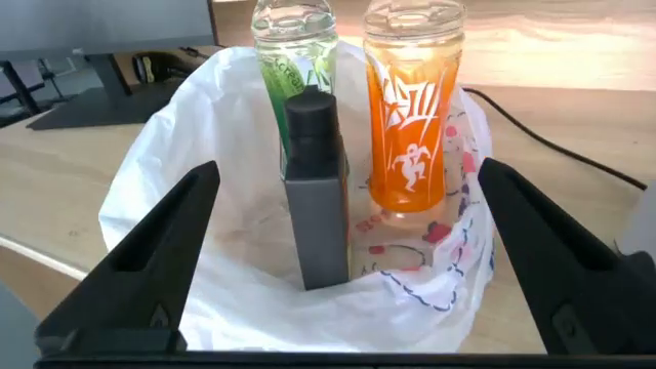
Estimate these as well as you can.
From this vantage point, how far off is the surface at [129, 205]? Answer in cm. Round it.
Its depth is about 20 cm.

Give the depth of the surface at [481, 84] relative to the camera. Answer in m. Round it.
It's about 0.53 m away.

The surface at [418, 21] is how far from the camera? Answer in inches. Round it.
Maybe 8 in.

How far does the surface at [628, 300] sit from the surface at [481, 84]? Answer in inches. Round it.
About 21 in.

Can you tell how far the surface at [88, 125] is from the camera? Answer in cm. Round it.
The depth is 57 cm.

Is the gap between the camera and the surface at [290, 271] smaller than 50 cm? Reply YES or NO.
YES

